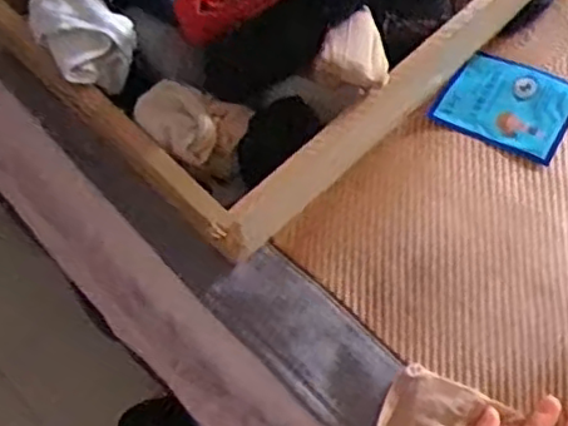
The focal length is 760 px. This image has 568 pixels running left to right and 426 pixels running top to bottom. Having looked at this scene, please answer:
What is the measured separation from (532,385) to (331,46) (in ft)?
0.912

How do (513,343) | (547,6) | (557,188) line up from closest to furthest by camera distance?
(513,343)
(557,188)
(547,6)

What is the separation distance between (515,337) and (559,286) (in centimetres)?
5.3

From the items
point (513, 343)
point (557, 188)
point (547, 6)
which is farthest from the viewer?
point (547, 6)

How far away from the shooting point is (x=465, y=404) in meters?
0.507

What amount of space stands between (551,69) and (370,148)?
0.567 feet

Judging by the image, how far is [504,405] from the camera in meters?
0.507

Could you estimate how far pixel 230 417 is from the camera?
684 millimetres

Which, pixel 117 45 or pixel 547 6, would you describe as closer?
pixel 117 45

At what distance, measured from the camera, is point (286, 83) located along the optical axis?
1.945ft

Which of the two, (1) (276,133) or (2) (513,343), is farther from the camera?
(1) (276,133)

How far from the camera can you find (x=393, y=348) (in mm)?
540

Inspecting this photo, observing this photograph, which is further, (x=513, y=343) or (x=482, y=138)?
(x=482, y=138)

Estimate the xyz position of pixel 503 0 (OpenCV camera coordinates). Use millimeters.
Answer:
(180, -174, 612)

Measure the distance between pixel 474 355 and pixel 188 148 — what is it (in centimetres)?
25.3

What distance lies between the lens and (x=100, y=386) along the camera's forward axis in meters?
1.080

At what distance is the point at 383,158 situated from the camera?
62.1cm

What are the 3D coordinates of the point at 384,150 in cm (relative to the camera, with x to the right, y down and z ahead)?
(8.4, -5.1, 62.4)

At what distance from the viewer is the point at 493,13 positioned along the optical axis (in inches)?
24.21

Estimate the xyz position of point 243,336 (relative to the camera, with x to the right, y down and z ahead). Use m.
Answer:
(-0.028, 0.092, 0.573)

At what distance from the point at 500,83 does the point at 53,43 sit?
35.2 cm

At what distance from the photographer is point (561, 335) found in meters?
0.517

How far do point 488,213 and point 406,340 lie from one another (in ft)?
0.395
